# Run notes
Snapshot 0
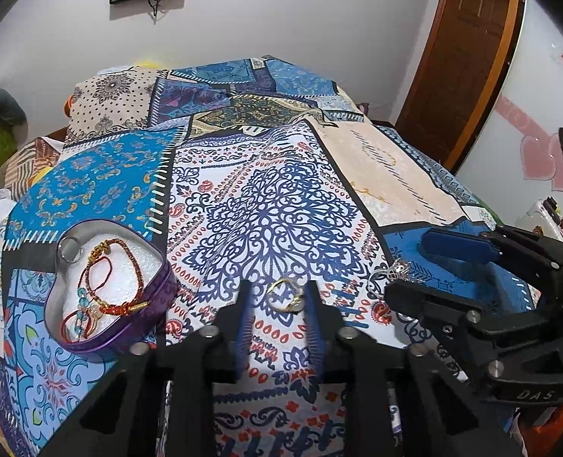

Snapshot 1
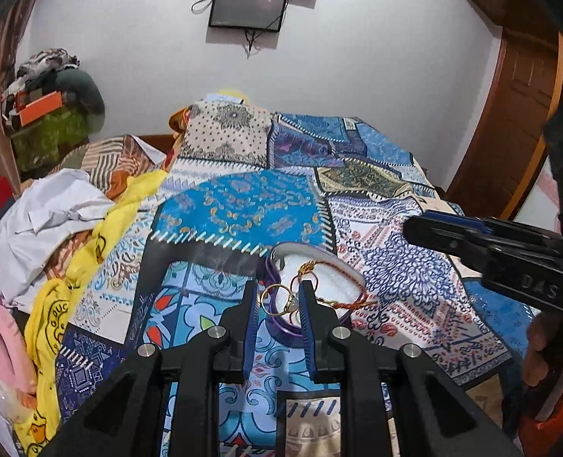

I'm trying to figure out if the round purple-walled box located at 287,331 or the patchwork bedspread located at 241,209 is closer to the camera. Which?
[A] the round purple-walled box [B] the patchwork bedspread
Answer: A
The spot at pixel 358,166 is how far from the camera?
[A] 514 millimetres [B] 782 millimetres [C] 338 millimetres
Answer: A
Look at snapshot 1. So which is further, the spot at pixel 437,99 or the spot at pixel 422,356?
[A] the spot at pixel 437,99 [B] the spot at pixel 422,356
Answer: A
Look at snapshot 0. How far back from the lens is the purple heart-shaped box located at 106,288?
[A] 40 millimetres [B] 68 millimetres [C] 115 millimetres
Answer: C
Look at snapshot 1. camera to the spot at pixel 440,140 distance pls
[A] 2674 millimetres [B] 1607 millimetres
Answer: B
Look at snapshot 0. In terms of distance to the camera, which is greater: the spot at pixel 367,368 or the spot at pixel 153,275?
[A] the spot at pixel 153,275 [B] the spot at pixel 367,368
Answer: A
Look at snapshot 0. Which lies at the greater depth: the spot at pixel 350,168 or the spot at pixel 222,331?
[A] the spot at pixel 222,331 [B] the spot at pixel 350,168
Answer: B
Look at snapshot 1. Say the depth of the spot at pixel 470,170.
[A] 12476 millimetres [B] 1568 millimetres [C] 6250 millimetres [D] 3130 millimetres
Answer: B
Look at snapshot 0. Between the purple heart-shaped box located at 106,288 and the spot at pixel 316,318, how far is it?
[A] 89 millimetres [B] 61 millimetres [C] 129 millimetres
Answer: C
